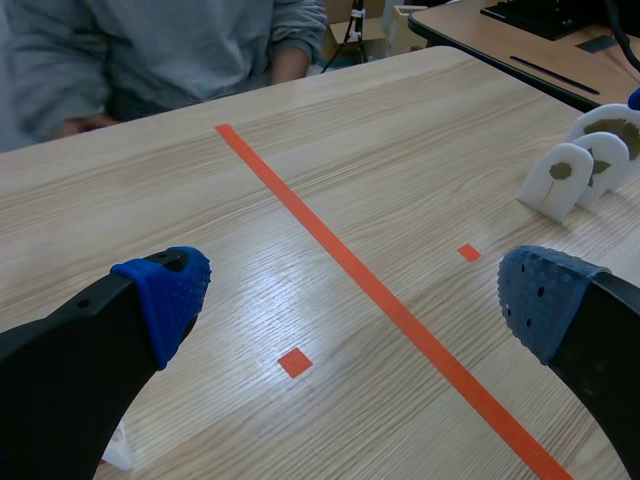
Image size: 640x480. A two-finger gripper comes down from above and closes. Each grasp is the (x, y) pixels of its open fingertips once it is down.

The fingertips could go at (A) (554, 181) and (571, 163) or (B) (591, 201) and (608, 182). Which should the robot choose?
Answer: A

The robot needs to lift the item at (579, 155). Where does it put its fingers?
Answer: [[530, 159], [595, 185]]

